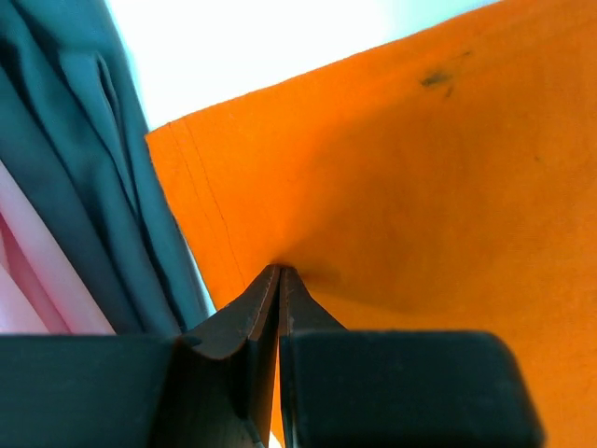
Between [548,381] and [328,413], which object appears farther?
[548,381]

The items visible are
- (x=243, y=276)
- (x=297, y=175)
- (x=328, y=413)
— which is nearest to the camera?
(x=328, y=413)

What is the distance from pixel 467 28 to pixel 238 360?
106 millimetres

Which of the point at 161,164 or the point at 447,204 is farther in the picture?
the point at 161,164

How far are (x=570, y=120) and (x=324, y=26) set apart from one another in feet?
0.248

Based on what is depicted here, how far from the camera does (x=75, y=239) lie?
0.132 metres

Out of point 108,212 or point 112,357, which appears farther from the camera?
point 108,212

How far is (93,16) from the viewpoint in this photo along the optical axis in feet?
0.396

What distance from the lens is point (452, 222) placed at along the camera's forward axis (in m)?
0.122

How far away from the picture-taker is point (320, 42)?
11.1 centimetres

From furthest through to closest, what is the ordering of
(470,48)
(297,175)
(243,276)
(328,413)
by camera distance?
(243,276) → (297,175) → (470,48) → (328,413)

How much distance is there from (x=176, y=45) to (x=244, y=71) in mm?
26

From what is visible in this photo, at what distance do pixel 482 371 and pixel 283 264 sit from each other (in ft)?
0.366

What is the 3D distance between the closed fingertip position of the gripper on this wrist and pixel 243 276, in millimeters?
16

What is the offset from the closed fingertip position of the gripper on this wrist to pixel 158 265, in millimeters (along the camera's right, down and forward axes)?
(-52, -2, 4)

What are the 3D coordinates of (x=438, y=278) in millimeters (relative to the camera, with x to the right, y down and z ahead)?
(52, 18, 131)

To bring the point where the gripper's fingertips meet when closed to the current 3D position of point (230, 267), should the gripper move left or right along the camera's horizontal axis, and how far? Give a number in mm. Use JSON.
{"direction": "left", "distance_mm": 21}

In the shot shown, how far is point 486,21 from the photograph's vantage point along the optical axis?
9.8cm

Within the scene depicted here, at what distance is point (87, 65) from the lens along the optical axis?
122mm

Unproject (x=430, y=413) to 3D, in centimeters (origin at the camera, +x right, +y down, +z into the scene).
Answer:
(1.1, 1.5, 3.1)

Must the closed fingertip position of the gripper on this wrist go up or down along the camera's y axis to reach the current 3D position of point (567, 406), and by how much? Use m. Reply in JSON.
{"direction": "down", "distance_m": 0.049}

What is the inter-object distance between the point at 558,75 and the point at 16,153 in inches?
6.53

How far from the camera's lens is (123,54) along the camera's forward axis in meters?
0.128

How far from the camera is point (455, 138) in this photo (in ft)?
0.366

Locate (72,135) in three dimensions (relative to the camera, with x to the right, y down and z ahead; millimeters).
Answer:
(-79, -33, 128)

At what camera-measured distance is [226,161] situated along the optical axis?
0.440 feet
